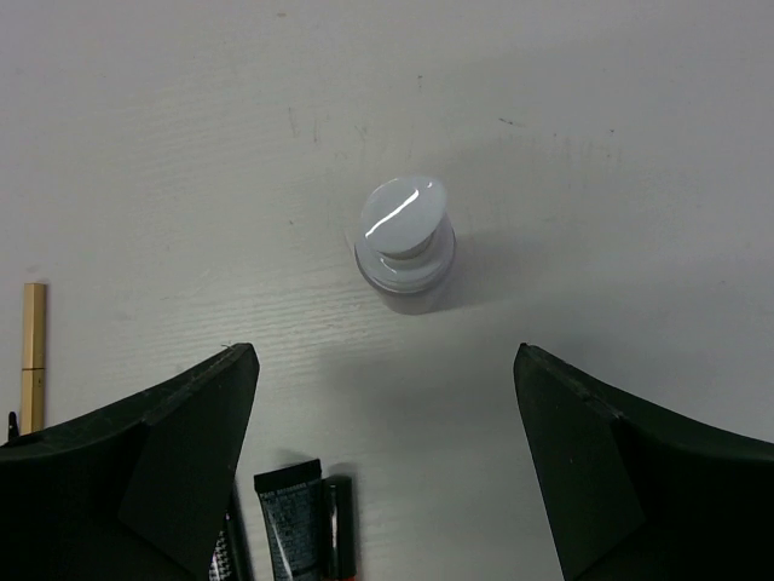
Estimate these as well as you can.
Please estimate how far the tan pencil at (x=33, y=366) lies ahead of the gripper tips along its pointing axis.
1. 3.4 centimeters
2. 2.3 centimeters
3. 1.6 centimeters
1. 3.4 centimeters
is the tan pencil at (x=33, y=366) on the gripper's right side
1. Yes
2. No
2. No
